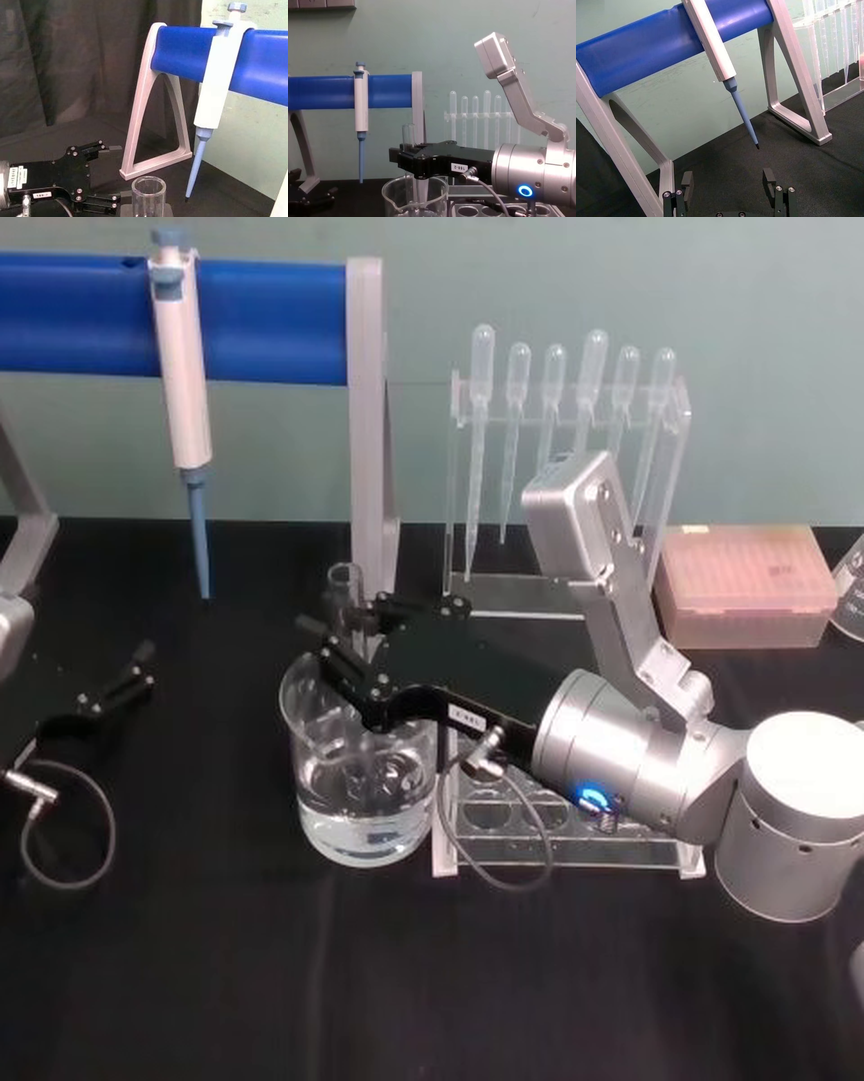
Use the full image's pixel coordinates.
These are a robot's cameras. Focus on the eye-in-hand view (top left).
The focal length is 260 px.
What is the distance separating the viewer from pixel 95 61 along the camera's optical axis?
765mm

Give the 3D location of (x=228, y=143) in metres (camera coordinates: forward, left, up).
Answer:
(0.892, -0.287, -0.119)

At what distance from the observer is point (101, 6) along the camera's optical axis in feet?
2.356

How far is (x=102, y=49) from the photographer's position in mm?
763

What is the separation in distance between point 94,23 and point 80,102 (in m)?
0.231

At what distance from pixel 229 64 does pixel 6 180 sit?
0.938ft

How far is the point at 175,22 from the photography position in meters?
0.785

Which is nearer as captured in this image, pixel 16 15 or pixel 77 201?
pixel 77 201

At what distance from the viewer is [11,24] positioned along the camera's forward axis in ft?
2.003

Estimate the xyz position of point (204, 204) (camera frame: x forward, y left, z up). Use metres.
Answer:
(0.438, -0.102, -0.164)

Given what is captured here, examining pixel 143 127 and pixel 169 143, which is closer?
pixel 169 143

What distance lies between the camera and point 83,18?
708 mm

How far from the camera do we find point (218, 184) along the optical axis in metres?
0.489

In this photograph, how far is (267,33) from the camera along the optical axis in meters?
0.285

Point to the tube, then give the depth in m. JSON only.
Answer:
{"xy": [149, 210], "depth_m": 0.129}

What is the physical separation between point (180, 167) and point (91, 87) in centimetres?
38.7

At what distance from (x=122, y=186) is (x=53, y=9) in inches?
18.83

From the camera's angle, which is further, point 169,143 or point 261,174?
point 261,174
